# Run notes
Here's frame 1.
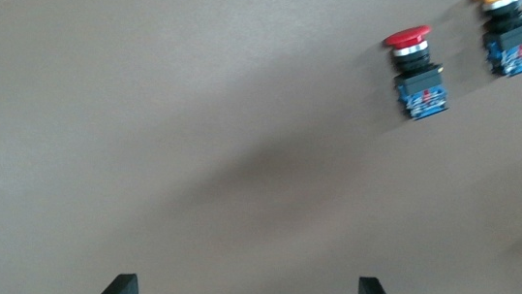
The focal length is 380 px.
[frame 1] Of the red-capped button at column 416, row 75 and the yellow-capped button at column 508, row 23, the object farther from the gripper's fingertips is the yellow-capped button.
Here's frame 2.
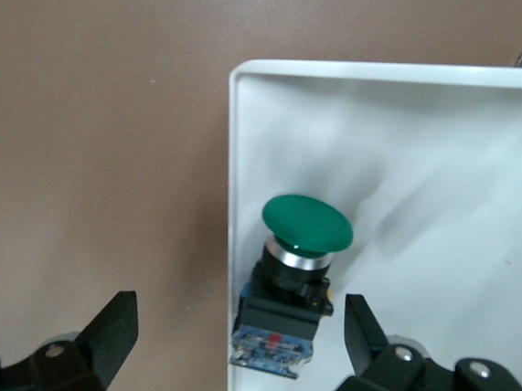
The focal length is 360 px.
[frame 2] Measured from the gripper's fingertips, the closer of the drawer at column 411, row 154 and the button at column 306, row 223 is the button.
